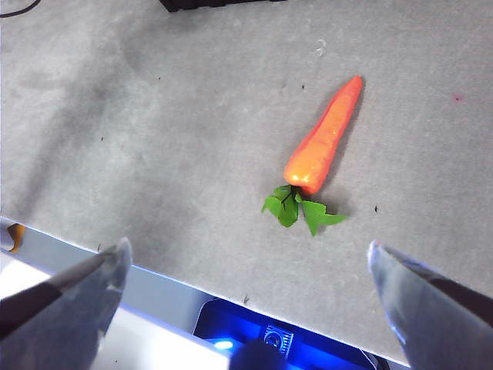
- Under 100 millimetres from my fingertips to the carrot @ (x=323, y=139)? Reply YES or NO.
= NO.
